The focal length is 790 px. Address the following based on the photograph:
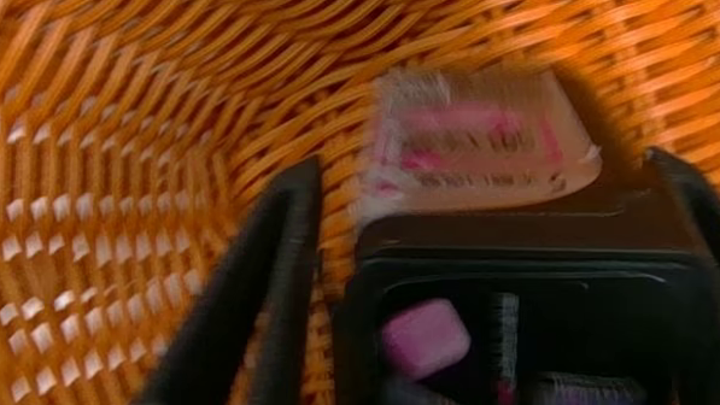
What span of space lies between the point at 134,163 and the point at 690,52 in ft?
0.429

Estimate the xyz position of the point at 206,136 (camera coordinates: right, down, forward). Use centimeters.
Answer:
(-3.9, -1.7, 20.6)

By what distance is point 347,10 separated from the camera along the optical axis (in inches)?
7.27

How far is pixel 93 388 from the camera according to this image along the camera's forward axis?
6.70 inches

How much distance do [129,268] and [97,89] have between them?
4.2 cm

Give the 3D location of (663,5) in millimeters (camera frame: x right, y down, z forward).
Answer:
(66, -43, 167)

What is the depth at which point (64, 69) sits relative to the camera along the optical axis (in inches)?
6.87

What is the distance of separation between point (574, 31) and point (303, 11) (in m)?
0.063

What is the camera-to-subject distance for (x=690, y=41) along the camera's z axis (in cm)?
16.5

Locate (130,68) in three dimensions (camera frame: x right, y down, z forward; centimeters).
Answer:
(-5.2, -3.1, 18.3)

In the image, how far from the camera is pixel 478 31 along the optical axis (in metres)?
0.182

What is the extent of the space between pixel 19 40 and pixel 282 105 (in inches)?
2.51

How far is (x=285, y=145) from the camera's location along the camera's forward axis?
0.671ft

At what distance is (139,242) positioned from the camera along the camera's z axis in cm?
18.9

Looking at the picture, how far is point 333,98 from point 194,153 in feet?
0.128

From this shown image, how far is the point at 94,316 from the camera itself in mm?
176

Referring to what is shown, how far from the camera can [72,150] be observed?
0.595ft
